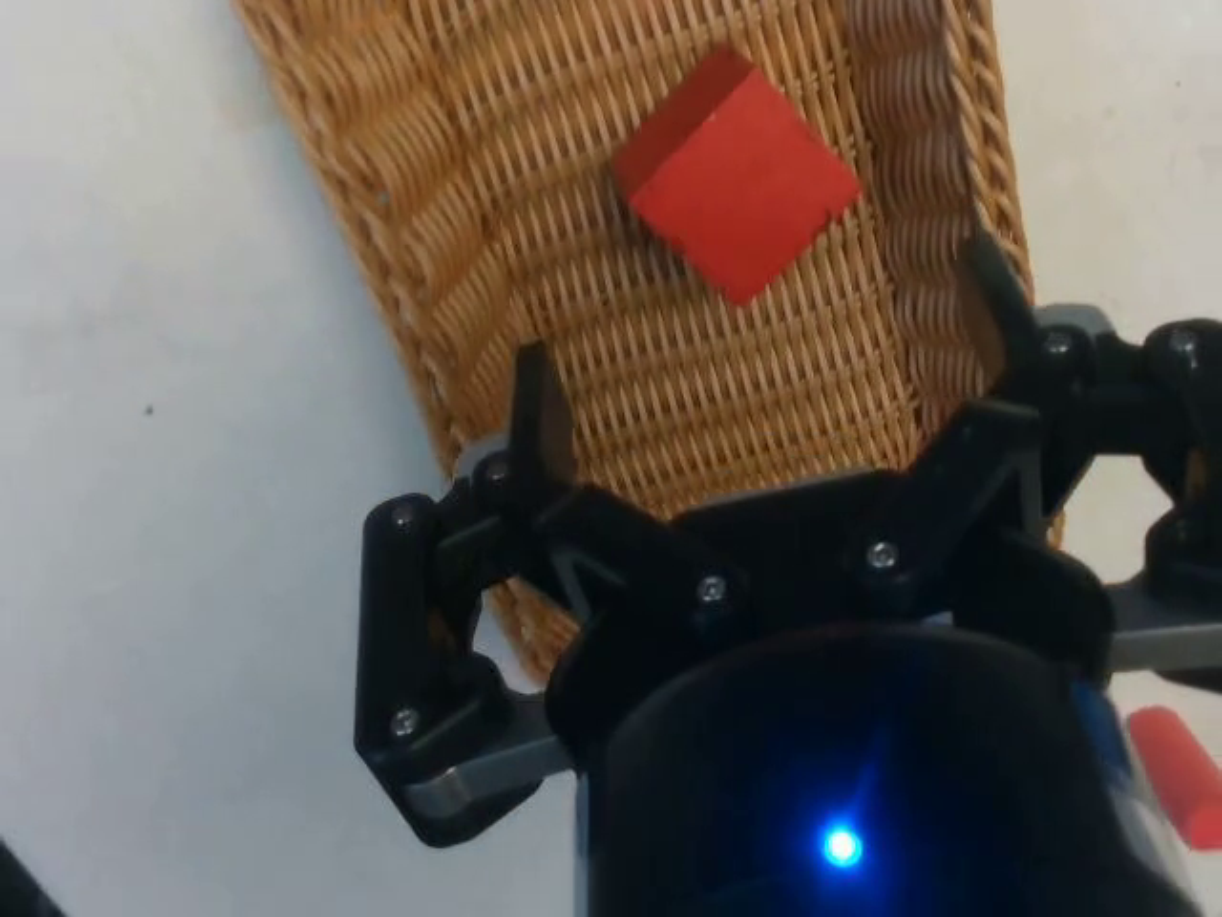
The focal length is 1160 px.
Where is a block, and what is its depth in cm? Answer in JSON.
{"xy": [722, 170], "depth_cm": 32.6}
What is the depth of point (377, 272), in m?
0.341
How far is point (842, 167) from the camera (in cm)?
33.0
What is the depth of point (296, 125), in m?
0.320
